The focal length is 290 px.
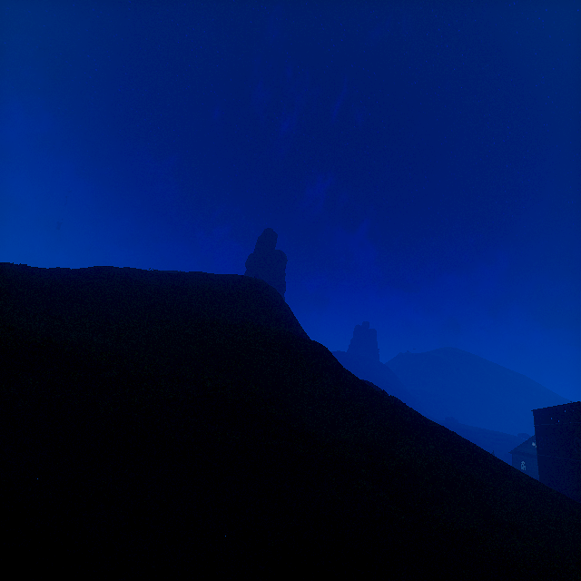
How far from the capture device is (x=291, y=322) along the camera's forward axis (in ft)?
139

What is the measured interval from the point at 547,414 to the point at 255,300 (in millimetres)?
43846

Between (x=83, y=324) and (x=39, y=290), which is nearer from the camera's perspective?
(x=83, y=324)

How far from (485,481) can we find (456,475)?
313 centimetres

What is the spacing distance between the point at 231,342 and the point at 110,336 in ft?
27.5

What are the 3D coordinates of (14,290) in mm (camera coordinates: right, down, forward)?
(-21425, -35, 22516)

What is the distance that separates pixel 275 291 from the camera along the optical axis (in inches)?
1992

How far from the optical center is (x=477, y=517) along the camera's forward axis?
15773 mm

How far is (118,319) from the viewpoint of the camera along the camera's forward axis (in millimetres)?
24969

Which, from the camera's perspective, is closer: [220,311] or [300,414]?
[300,414]

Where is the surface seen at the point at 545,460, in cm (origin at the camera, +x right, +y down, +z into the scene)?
(3539, 2366, 4038)

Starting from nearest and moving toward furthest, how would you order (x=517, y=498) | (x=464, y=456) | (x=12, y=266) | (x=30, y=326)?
(x=30, y=326) → (x=517, y=498) → (x=464, y=456) → (x=12, y=266)

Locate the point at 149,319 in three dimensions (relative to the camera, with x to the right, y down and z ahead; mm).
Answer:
(-12445, 2521, 25609)

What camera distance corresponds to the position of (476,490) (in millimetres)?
19000

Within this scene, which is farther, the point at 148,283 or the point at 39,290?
the point at 148,283

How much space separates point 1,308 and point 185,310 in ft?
43.8

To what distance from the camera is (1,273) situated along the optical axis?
79.1 feet

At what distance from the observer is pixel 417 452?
838 inches

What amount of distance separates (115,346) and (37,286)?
12378mm

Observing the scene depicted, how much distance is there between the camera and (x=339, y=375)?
2823 centimetres

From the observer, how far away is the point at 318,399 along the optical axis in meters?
24.5

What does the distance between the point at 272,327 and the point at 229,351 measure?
34.9 feet

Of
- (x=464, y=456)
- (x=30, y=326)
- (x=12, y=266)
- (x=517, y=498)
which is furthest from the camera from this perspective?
(x=12, y=266)
